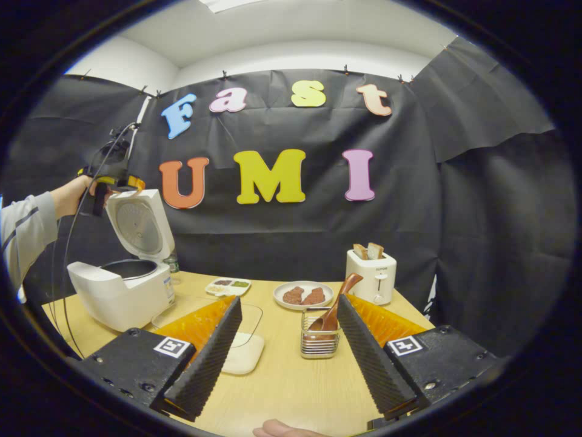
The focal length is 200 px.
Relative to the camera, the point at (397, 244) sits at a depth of 909mm.
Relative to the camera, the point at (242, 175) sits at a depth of 974mm.
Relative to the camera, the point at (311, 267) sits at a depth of 988mm.
